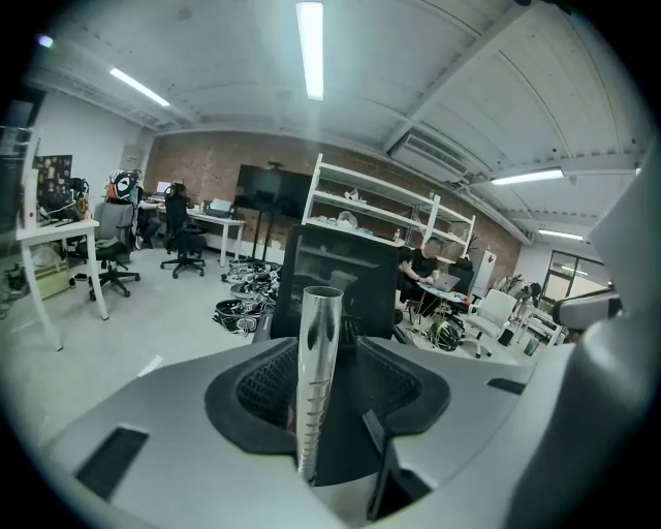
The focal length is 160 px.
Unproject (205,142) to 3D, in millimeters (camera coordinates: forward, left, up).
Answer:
(2496, 2855, 2781)

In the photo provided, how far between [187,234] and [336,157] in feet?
9.65

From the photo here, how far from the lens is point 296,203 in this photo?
253.7cm

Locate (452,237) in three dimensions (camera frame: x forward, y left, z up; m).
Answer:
(2.611, -2.430, 0.508)

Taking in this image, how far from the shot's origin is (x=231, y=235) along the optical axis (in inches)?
114.77

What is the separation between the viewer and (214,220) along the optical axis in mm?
2201

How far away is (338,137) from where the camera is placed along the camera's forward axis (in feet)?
8.73

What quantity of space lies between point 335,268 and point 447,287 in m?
1.72

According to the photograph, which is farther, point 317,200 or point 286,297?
point 317,200

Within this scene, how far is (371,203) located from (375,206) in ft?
0.35

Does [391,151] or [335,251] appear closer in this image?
[335,251]

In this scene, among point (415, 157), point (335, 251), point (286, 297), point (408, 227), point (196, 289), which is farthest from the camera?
point (408, 227)

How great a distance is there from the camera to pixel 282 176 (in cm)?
240.1

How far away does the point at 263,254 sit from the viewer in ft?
9.30

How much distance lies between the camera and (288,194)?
8.178ft

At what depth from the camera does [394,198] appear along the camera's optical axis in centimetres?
294.1

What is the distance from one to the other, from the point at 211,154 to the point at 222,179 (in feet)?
2.44

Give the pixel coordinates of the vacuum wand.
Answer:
[317,367]
